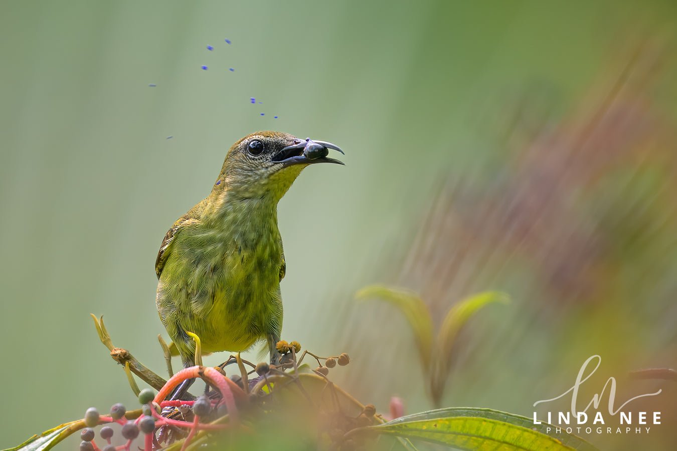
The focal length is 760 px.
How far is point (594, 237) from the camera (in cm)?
18.9
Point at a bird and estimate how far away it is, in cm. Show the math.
Location: (234, 251)
Opposite edges: (187, 367), (279, 133)
Apparent size = √((279 - 187)² + (367 - 133)²) = 251 px
Actual size ≈ 8.5 cm
Distance from the camera = focal length · actual size / apparent size = 760 · 8.5 / 251 = 25.7 cm
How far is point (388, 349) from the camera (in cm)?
24.0
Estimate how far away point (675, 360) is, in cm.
18.1
